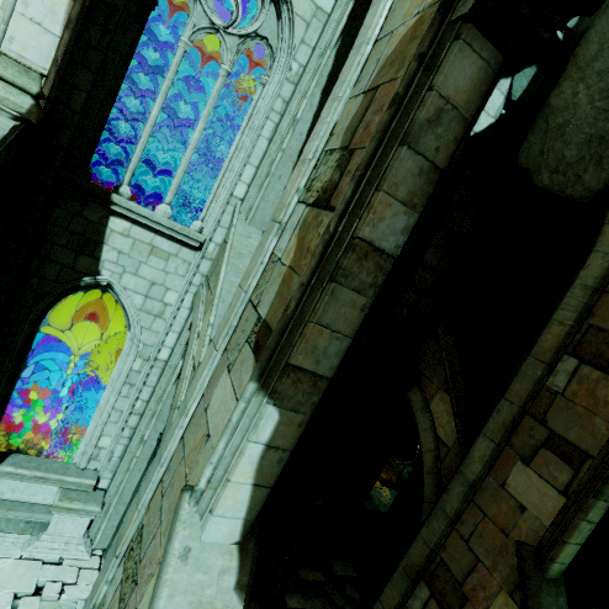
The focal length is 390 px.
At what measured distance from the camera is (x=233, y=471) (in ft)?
12.3

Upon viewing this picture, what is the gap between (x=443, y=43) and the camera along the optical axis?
322 cm

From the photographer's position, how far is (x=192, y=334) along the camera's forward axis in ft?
23.9

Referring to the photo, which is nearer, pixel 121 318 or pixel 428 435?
pixel 428 435

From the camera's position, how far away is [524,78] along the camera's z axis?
8824 millimetres

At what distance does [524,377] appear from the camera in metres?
7.49

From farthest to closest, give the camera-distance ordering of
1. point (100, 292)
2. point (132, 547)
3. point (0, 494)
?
point (100, 292)
point (0, 494)
point (132, 547)

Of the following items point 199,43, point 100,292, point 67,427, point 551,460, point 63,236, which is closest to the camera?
point 551,460

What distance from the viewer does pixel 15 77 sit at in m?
6.47

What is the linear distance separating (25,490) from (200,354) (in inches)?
237

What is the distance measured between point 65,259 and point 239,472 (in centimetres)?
631

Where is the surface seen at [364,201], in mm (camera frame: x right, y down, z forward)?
(525, -887, 3413)

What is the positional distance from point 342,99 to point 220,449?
403cm

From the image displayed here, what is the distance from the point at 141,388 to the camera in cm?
893

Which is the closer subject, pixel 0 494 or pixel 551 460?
pixel 551 460

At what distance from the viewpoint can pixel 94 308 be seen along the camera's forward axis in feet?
52.9

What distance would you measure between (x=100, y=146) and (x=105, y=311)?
9.69 metres

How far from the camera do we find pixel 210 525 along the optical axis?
382 cm

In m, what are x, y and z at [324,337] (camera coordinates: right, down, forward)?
(0.19, 0.30, 3.56)

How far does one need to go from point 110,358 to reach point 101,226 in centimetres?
1143

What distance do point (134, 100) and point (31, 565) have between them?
32.1ft

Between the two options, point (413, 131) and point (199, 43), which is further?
point (199, 43)

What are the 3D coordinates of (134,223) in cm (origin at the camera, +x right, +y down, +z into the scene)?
(-336, -160, 810)
